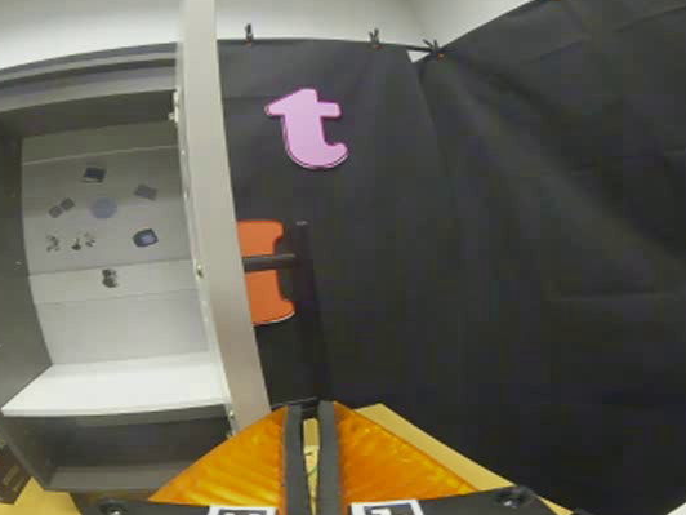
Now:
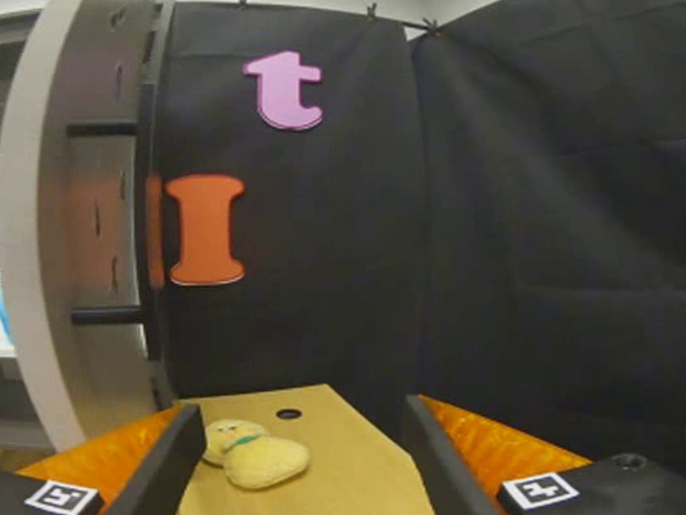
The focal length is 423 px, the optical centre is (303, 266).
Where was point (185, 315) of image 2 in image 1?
hidden
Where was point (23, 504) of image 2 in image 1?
on the gripper
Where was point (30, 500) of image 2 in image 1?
on the gripper
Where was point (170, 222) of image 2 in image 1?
hidden
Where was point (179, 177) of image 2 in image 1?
hidden
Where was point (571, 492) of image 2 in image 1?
on the gripper
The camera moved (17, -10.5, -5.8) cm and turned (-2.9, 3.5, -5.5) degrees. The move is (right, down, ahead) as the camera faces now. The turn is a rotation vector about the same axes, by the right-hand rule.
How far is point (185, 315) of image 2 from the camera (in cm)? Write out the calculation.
In image 1: hidden, so can't triangulate
Depth ≈ 102.1 cm
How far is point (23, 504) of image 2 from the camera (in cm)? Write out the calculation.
In image 1: it moves with the camera, so can't triangulate
Depth ≈ 6.3 cm
